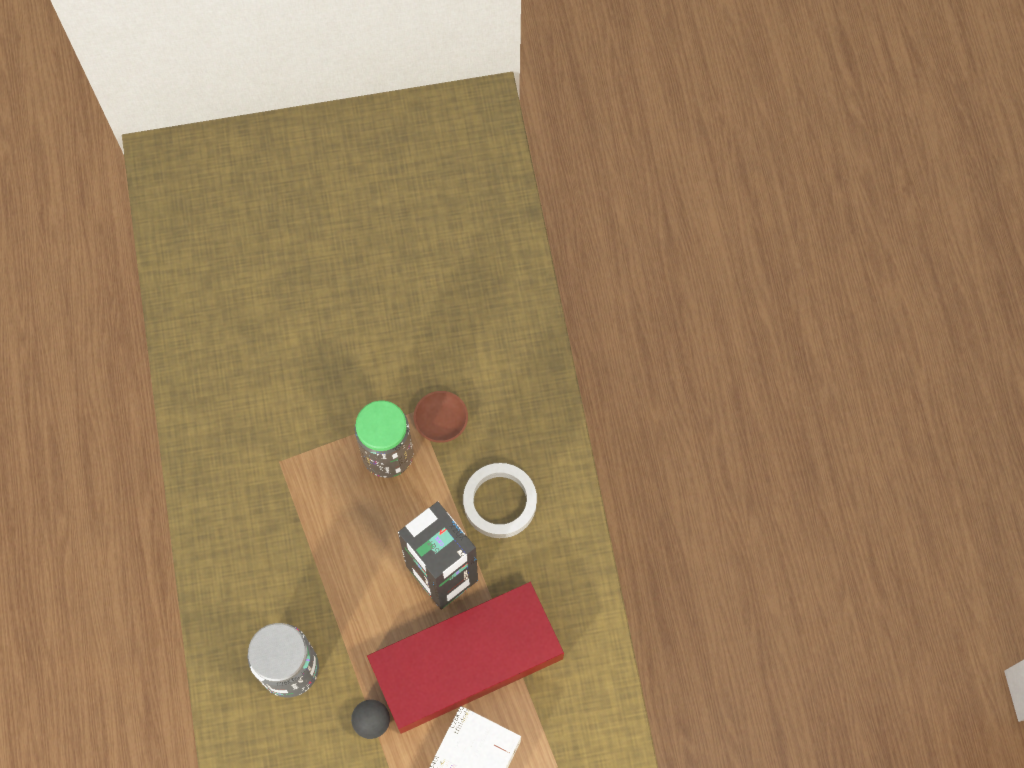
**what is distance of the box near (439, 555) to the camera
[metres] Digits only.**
2.14

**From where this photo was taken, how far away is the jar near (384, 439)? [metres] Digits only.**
2.26

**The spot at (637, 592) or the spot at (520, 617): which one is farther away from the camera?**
spot at (637, 592)

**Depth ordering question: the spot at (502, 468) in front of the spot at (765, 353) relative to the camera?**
Yes

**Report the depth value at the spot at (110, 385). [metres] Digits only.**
3.38

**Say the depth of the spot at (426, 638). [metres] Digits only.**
2.26

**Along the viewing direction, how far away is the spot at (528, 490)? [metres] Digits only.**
2.36

